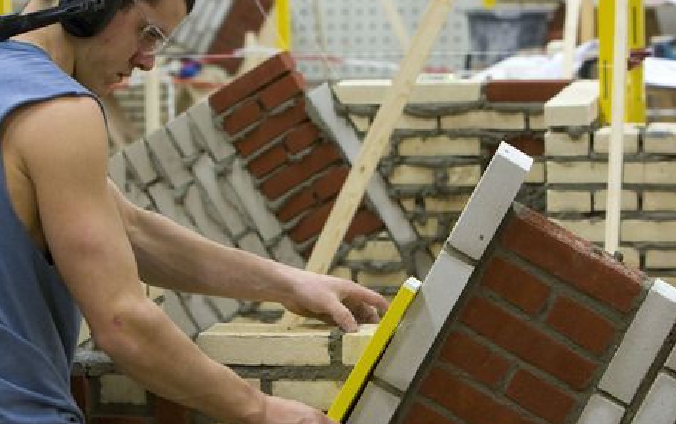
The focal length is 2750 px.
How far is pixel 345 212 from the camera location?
7.01m

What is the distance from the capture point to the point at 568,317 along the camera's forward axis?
4.68m

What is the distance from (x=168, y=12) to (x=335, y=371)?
95 centimetres

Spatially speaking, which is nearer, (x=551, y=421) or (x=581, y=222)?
(x=551, y=421)

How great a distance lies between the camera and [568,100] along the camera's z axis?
349 inches

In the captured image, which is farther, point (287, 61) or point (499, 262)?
point (287, 61)

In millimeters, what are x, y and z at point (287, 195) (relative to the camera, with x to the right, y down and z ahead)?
(-180, -58, 9805)

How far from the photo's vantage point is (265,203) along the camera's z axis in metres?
9.83

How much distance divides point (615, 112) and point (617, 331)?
330 cm

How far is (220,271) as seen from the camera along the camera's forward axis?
5.03 metres

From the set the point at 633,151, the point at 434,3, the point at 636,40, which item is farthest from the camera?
the point at 636,40

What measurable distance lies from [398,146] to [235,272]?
4706 millimetres

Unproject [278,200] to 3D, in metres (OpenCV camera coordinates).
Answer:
(-0.21, -0.04, 9.81)

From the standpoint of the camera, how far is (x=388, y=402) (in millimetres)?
4720

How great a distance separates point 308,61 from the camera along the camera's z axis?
2346cm

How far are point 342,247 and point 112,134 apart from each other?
23.2 feet

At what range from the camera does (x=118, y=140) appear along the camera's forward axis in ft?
53.1

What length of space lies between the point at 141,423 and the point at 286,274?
0.40 meters

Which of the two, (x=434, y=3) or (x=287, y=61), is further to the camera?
(x=287, y=61)

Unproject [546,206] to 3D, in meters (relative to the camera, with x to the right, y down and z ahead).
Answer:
(0.68, -0.02, 8.99)

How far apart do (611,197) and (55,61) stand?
364 cm

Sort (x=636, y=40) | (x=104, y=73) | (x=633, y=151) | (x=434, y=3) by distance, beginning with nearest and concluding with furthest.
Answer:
(x=104, y=73), (x=434, y=3), (x=633, y=151), (x=636, y=40)

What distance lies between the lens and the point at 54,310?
14.1ft
